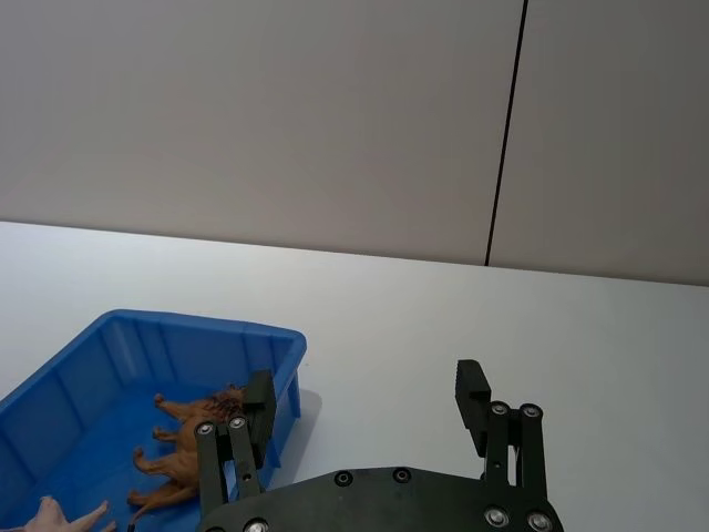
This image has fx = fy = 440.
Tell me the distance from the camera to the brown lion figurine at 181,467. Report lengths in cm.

Roughly 29.4 centimeters from the viewpoint.

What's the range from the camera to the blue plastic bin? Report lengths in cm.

Close to 32.7 centimeters.

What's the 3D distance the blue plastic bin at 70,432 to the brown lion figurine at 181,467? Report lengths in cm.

Looks like 10.3 centimeters.

